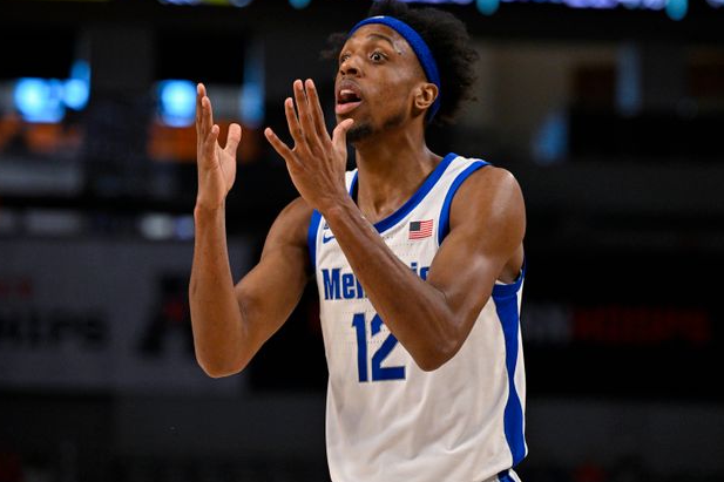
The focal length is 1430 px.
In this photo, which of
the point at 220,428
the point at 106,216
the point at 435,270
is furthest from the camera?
the point at 220,428

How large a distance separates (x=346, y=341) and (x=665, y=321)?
15526mm

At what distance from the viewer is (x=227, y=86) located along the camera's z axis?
23.3 meters

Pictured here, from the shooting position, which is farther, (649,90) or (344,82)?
(649,90)

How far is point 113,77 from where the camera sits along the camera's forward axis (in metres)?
20.6

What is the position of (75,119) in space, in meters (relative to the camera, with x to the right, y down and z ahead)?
(-3.30, -1.41, 16.50)

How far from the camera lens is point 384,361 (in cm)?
368

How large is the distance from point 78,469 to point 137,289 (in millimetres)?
3131

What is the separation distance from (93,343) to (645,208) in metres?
7.73

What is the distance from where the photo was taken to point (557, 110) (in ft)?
81.8

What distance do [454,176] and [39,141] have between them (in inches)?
535

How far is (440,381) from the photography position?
11.9 feet

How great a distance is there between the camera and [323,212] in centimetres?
331

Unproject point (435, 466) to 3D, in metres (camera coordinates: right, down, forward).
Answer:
(0.18, 0.56, 3.56)

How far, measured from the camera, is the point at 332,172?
3.33 metres

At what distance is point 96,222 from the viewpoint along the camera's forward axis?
1713cm

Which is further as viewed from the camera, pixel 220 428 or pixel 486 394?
pixel 220 428

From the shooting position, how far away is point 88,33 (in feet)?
68.7

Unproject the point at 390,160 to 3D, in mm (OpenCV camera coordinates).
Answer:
(77, -221, 3904)

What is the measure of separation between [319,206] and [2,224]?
1438 centimetres

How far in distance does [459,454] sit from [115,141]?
13559 mm

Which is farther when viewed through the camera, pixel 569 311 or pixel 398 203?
pixel 569 311

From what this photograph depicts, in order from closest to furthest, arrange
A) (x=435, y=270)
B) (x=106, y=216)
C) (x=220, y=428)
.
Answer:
(x=435, y=270) → (x=106, y=216) → (x=220, y=428)
